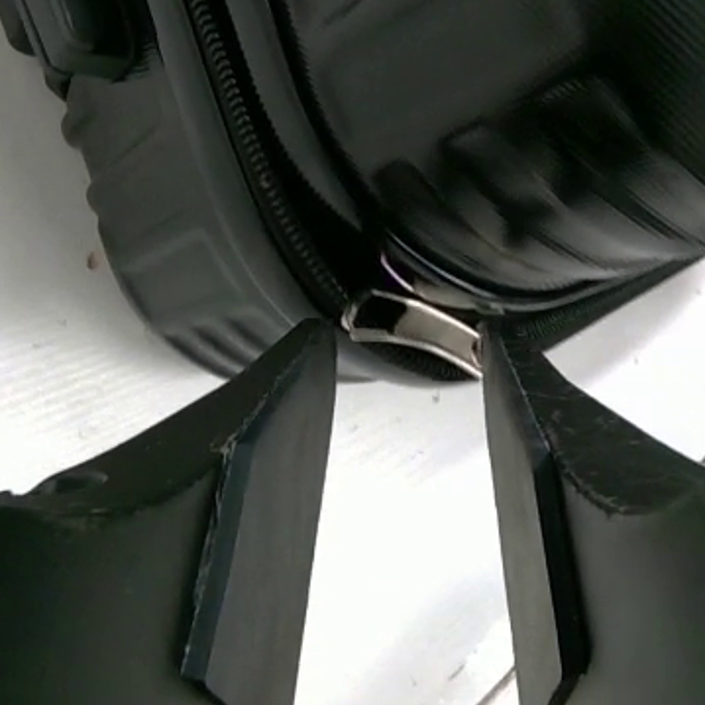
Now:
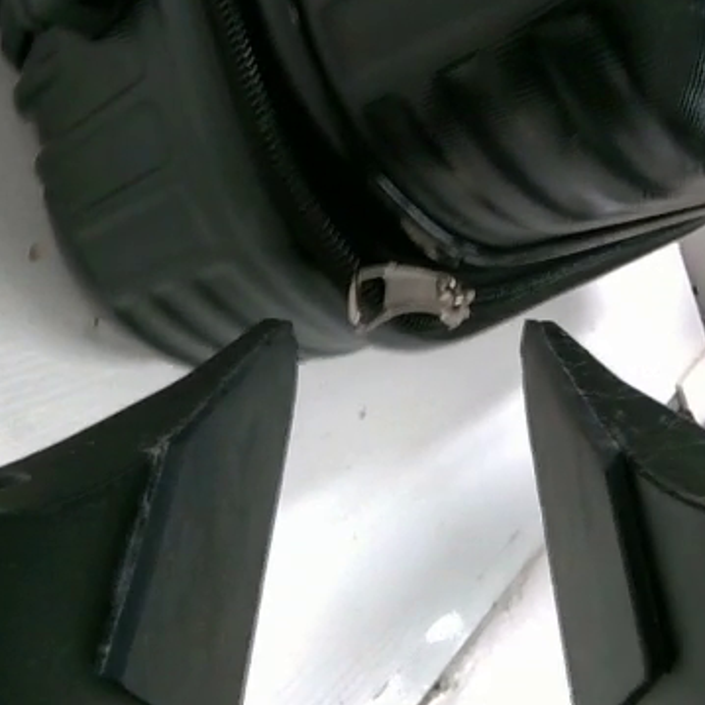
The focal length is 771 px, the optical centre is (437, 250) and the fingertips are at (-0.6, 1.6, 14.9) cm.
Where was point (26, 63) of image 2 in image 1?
[68, 97]
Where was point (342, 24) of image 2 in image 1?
[341, 85]
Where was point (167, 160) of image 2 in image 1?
[185, 201]
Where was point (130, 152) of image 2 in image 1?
[156, 189]
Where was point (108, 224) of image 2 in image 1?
[151, 259]
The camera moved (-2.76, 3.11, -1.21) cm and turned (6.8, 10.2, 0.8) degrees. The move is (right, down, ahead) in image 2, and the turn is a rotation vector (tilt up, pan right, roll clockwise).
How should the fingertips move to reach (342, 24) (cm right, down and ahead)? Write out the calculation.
In image 1: (341, 85)
Lens distortion: small
Corrected for the turn = (341, 85) rotated by (-6.8, -10.2, -0.8) degrees = (198, 177)
Disparity in y = 177 − 24 = 153 px
Pixels from centre = 177 − 250 = -73 px
Depth = (focal length × move down − pixels from centre × move ahead) / disparity = (771 × 3.11 − (-73) × (-1.21)) / 153 = (2397.81 − 88.33) / 153 = 2309.48 / 153 = 15.1 cm
Right of the camera = (x − centre x) × depth / focal length = (342 − 437) × 15.1 / 771 = -1.9 cm
Down from the camera = (y − centre y) × depth / focal length = (24 − 250) × 15.1 / 771 = -4.4 cm
Offset = (right, down, depth) − fingertips = (-1.9, -4.4, 15.1) − (-0.6, 1.6, 14.9) = (-1.3, -6.0, 0.2) cm
Is that point where the fingertips would close? no
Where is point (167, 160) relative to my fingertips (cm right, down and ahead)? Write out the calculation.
In image 1: (185, 201)
Lens distortion: small
Corrected for the turn = (185, 201) rotated by (-6.8, -10.2, -0.8) degrees = (22, 297)
Disparity in x = 22 − 167 = -145 px
Pixels from centre = 22 − 437 = -415 px
Depth = (focal length × move right − pixels from centre × move ahead) / disparity = (771 × (-2.76) − (-415) × (-1.21)) / (-145) = (-2127.96 − 502.15) / (-145) = -2630.11 / (-145) = 18.1 cm
Right of the camera = (x − centre x) × depth / focal length = (167 − 437) × 18.1 / 771 = -6.3 cm
Down from the camera = (y − centre y) × depth / focal length = (160 − 250) × 18.1 / 771 = -2.1 cm
Offset = (right, down, depth) − fingertips = (-6.3, -2.1, 18.1) − (-0.6, 1.6, 14.9) = (-5.7, -3.7, 3.2) cm
Is that point where the fingertips would close? no
